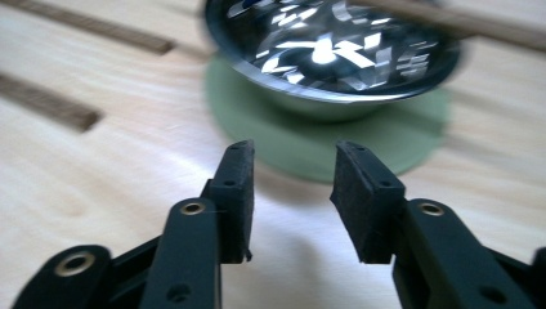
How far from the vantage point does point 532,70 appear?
21.1 centimetres

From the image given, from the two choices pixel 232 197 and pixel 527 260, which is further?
pixel 527 260

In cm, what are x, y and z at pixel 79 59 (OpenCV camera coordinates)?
(-13.6, -6.7, 19.5)

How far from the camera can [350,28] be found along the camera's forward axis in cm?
17.9

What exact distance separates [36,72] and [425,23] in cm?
24.6

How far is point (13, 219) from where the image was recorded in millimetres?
128

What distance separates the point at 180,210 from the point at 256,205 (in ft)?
0.237

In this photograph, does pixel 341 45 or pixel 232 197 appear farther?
pixel 341 45

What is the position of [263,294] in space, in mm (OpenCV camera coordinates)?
(-4, 58, 115)

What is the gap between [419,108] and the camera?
0.175 meters

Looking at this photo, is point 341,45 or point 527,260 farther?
point 341,45

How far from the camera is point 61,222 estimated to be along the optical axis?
0.129 metres

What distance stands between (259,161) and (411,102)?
106 millimetres

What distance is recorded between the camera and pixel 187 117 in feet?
0.553

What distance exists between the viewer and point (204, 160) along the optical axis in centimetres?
15.2

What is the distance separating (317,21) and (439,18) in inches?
2.80

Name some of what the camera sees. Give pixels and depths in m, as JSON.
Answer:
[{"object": "shiny metal bowl", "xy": [329, 44], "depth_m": 0.178}, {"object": "green saucer", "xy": [386, 135], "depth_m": 0.161}]

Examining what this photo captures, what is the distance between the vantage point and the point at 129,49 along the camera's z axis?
0.669ft
